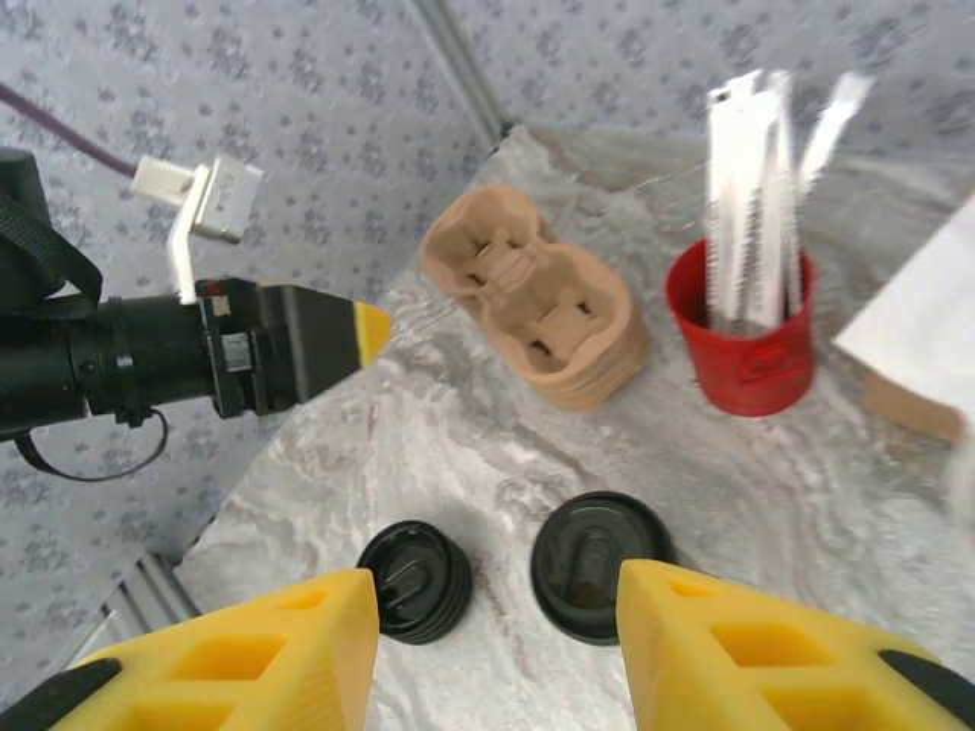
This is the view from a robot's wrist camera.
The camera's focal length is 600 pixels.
In a straight line, how far is the black lid @ column 600, row 529 from the fingertips, in millimetres? Reply in plain English. 274 mm in a straight line.
The red cup: how far in front of the fingers, along the direction the hand points, in millimetres? Reply in plain English. 302 mm.
sideways move needed to align with the red cup, in millimetres? Reply in plain English. My estimate is 184 mm to the right.
